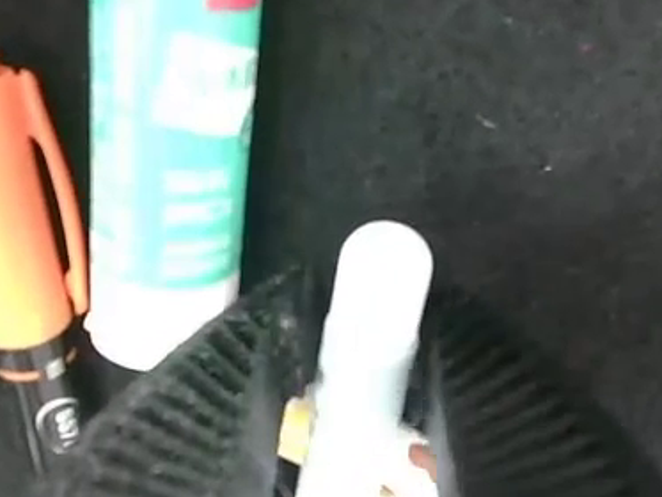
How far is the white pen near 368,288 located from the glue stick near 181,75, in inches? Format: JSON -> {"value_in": 1.5}
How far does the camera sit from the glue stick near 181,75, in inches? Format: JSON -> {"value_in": 3.7}
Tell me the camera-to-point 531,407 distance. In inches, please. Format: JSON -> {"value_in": 3.9}
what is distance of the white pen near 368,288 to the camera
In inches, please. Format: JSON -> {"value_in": 4.4}
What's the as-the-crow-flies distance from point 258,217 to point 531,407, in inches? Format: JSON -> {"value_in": 1.9}
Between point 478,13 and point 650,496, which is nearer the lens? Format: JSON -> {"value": "point 650,496"}
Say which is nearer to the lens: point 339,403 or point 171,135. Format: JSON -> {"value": "point 171,135"}
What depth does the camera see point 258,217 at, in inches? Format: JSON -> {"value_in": 4.8}
